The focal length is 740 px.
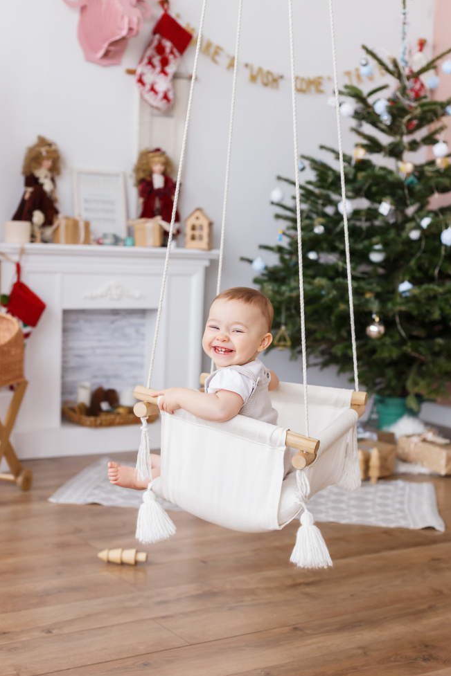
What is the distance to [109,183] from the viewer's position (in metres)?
3.50

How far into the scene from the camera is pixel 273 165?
3.93 metres

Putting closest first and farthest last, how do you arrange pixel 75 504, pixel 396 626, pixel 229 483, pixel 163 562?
pixel 229 483 < pixel 396 626 < pixel 163 562 < pixel 75 504

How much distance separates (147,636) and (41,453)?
171 centimetres

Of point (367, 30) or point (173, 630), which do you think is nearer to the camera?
point (173, 630)

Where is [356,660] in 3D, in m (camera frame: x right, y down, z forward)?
(0.30, 0.73, 1.68)

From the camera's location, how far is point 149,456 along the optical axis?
172cm

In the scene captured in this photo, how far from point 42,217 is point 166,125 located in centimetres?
80

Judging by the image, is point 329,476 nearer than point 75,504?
Yes

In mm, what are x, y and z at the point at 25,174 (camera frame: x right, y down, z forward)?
(-884, -727, 3290)

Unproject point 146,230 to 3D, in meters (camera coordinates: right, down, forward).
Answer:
(-0.37, -0.50, 3.45)

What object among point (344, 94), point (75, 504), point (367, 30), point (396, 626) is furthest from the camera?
point (367, 30)

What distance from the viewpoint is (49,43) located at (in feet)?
10.9

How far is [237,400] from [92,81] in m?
2.38

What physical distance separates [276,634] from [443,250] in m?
1.91

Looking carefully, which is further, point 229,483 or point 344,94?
point 344,94

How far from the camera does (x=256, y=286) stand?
3914 millimetres

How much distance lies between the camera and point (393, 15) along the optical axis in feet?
13.7

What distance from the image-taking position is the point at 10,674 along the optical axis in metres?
1.57

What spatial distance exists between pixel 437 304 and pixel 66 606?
1.93 meters

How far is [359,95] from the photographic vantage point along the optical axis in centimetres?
320

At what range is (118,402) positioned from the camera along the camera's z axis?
12.0 feet

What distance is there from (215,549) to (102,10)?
95.3 inches
